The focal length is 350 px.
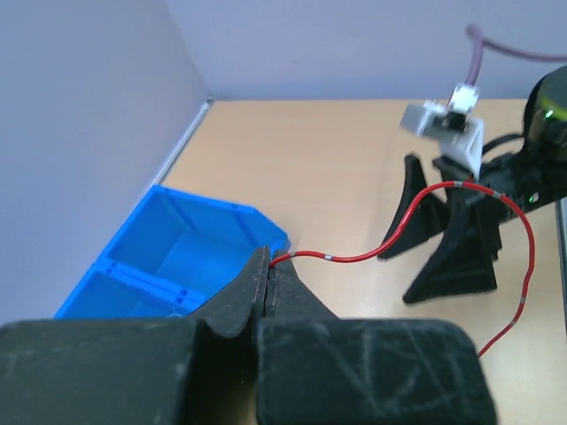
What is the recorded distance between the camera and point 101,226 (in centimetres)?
66.0

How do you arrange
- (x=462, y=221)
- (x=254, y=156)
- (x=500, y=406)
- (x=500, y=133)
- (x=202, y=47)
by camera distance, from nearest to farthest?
(x=462, y=221), (x=500, y=406), (x=500, y=133), (x=254, y=156), (x=202, y=47)

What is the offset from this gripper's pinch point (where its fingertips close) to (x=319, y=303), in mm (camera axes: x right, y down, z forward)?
(14, 5, -63)

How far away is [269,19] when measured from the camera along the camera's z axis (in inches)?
27.31

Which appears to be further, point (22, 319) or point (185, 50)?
point (185, 50)

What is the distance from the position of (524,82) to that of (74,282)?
90.8 centimetres

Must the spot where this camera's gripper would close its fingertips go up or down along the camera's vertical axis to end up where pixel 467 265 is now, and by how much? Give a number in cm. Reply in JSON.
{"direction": "down", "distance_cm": 2.6}

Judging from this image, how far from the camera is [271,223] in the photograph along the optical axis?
0.51 m

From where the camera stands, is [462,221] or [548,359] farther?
[548,359]

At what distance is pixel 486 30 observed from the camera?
1.935ft

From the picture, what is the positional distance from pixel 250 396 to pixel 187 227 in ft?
1.98

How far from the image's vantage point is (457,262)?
11.84 inches

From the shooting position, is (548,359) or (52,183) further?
(52,183)

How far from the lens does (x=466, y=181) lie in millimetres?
293

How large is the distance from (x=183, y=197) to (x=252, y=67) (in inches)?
16.38

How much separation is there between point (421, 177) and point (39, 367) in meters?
0.37

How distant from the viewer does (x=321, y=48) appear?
0.71 metres

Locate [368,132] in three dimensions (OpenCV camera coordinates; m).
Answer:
(0.162, -0.168, 0.685)

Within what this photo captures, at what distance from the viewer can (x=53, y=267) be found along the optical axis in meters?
0.58

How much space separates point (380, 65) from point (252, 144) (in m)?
0.31

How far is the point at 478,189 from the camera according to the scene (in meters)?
0.27

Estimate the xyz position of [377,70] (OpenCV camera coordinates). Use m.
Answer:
(0.189, -0.302, 0.709)

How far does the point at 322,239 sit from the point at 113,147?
43.6 cm

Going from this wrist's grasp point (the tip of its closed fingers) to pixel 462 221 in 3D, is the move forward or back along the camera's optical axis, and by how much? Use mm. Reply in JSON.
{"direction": "forward", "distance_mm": 128}

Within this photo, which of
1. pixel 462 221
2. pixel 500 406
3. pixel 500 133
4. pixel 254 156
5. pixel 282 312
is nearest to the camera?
pixel 282 312

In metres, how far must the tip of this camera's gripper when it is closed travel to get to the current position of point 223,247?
0.47

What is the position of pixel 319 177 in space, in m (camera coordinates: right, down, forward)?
(0.062, -0.074, 0.647)
